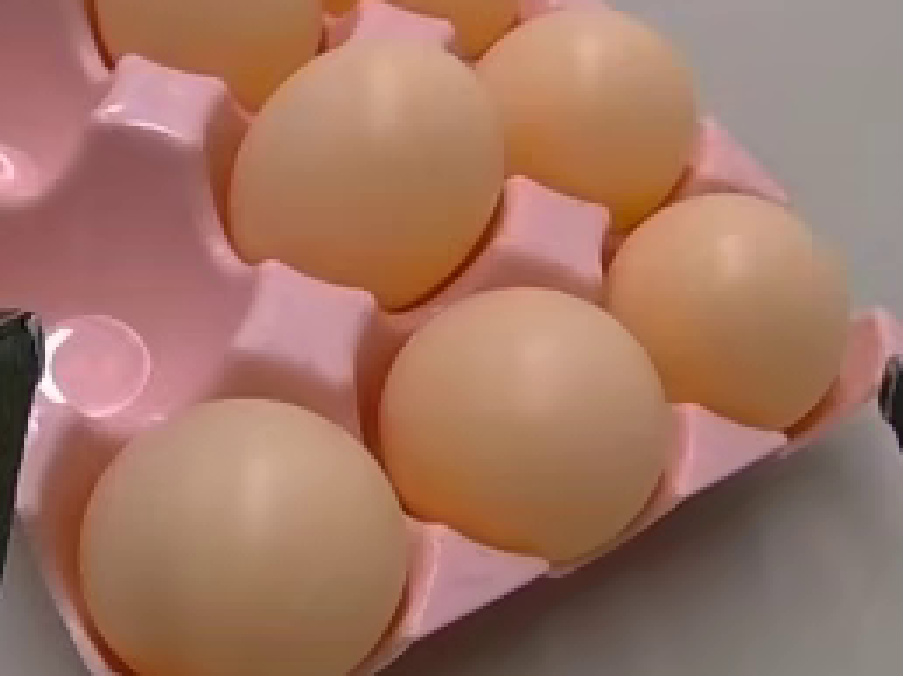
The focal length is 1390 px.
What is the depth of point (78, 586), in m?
0.175
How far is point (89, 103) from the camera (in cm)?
23.1
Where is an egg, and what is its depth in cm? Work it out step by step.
Location: (194, 597)
Edge pixels: (78, 555), (407, 555)
Size in the image = 407 - 78 = 329 px
Real size ≈ 4.0 cm
Distance = focal length * real size / size in the image = 1390 * 4.0 / 329 = 16.9 cm
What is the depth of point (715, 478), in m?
0.201
